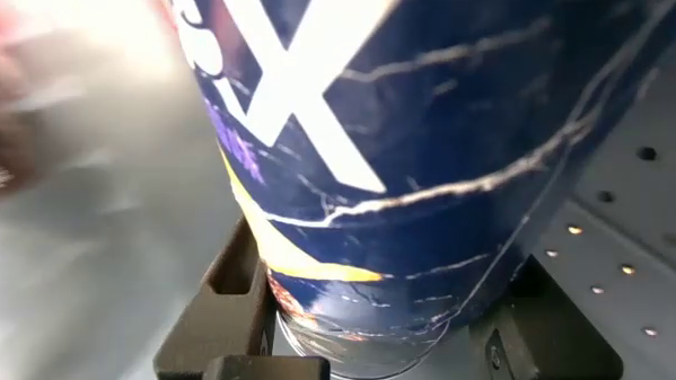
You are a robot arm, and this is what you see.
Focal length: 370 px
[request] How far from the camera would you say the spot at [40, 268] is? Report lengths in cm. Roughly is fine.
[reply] About 22cm.
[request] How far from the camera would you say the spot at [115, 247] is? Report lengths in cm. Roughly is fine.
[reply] About 23cm.
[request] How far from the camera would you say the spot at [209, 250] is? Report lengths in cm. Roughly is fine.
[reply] About 23cm.
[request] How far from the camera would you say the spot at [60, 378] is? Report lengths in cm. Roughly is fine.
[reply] About 19cm.
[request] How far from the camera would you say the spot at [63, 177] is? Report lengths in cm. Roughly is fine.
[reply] About 26cm.
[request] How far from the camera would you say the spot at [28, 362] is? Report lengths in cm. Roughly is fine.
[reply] About 19cm.
